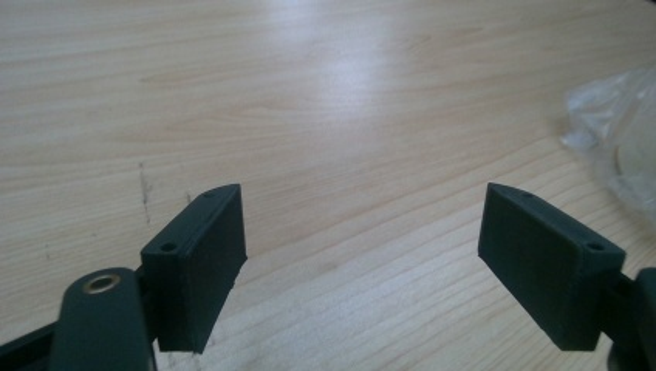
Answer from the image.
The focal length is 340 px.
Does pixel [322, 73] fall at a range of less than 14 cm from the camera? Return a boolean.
False

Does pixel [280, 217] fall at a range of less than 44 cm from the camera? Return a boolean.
True

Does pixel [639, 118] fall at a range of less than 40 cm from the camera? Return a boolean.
True

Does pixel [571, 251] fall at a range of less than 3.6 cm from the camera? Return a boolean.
False

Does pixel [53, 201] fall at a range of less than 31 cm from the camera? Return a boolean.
True

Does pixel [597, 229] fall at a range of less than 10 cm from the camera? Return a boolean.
False

